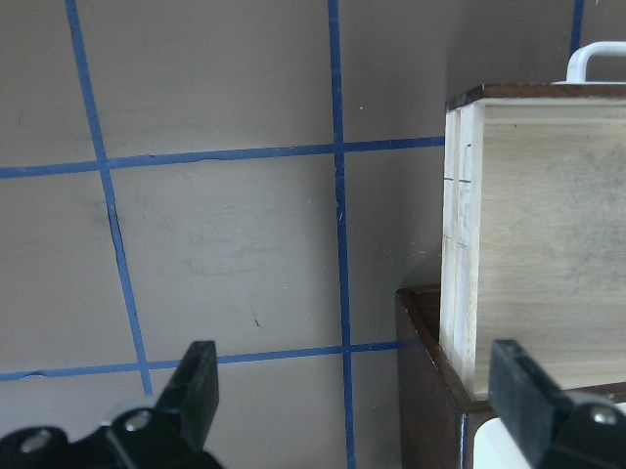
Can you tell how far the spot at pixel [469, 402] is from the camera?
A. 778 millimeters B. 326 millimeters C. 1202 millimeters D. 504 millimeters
B
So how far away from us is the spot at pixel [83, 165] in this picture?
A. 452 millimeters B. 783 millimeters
A
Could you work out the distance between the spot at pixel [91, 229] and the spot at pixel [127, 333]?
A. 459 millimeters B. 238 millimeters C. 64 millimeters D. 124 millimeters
D
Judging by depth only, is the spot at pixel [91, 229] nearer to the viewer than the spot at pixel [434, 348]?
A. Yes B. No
B
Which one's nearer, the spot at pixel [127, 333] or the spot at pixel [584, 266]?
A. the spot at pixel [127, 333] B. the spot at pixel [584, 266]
B
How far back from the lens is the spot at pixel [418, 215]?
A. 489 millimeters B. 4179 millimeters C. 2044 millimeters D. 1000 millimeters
A
